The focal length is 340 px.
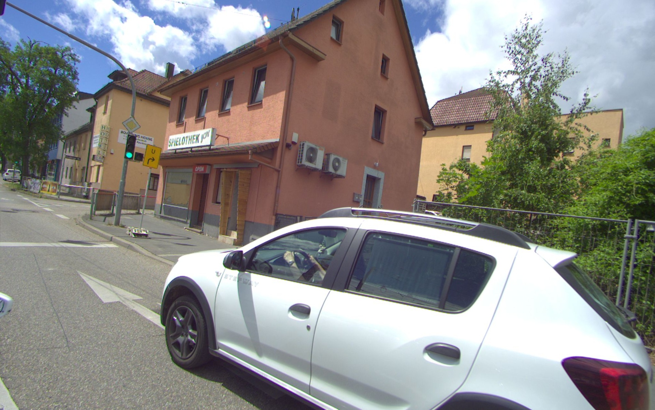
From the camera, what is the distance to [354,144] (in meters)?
13.2

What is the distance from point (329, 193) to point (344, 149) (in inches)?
70.4

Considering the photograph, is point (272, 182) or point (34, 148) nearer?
point (272, 182)

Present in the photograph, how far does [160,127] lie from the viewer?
91.3 feet

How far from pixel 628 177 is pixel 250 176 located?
9698 millimetres

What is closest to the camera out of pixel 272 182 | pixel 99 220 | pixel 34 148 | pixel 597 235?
pixel 597 235

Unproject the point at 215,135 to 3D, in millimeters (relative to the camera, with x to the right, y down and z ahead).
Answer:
(-4111, -2733, 12195)

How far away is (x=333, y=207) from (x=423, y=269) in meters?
9.72

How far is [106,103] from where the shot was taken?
26.8m

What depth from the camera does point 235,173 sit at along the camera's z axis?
1232 cm

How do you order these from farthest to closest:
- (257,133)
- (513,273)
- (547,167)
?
(257,133)
(547,167)
(513,273)

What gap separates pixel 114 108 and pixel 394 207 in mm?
22809

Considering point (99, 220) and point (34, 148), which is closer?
point (99, 220)

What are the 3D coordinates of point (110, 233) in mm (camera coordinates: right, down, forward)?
(-6506, 544, 10006)

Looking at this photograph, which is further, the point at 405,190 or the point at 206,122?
the point at 405,190

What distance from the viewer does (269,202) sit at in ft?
34.9

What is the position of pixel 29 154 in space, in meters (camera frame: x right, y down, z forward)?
(-26.02, -4.97, 29.28)

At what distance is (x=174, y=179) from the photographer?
1621cm

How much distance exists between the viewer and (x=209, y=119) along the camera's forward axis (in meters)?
14.2

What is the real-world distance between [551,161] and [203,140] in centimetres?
1104

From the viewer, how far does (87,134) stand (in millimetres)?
30160

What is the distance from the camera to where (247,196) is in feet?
37.5

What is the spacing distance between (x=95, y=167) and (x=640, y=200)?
105ft
